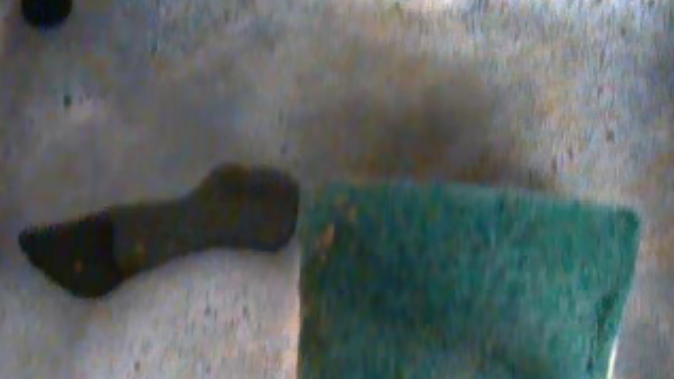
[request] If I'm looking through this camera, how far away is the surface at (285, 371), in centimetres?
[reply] 13.5
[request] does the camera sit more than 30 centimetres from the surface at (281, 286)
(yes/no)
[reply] No.
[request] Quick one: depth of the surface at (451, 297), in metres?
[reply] 0.107
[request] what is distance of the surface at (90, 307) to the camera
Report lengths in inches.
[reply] 5.6
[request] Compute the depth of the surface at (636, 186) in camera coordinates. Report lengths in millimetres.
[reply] 134
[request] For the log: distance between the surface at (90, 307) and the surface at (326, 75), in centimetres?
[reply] 6.8
